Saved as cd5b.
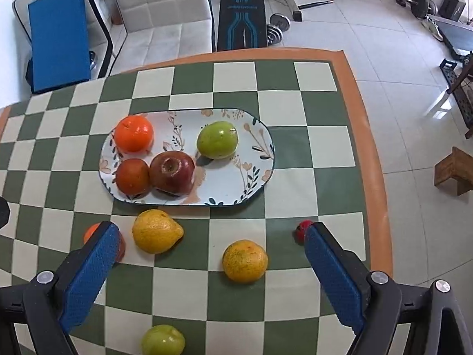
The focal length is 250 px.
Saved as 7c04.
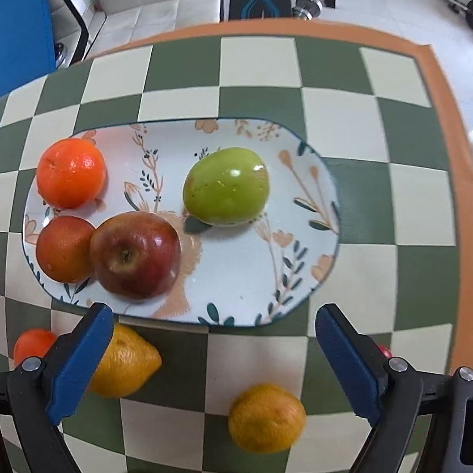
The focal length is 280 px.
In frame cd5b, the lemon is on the left.
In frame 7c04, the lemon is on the left.
